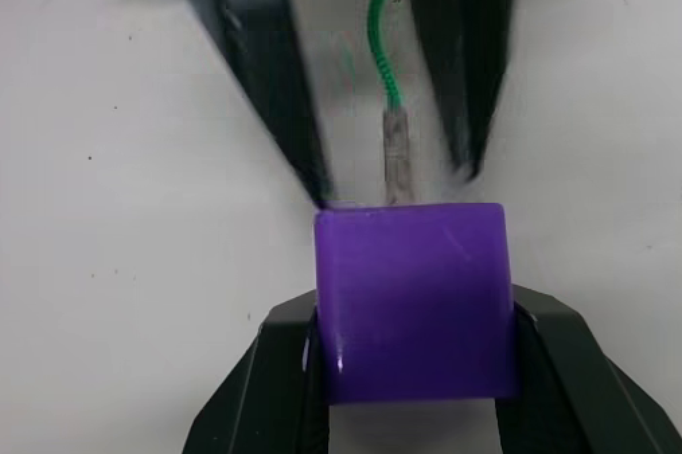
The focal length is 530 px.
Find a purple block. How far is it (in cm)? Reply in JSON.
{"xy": [416, 300], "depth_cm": 7.7}
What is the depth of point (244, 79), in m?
0.096
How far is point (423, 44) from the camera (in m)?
0.101
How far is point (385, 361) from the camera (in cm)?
7.6
